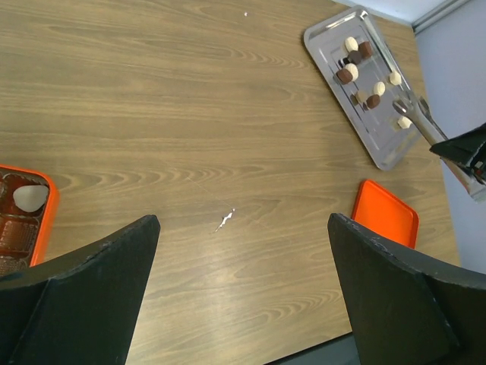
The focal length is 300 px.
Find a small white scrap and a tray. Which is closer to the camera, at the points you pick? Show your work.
Small white scrap: at (230, 214), depth ≈ 47.5 cm
Tray: at (387, 142), depth ≈ 68.5 cm
Compare the depths: 47.5 < 68.5
Closer to the camera: small white scrap
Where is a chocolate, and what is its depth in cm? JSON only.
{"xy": [365, 49], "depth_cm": 69.2}
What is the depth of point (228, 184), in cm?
48.3
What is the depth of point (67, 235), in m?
0.369
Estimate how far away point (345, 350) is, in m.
0.532
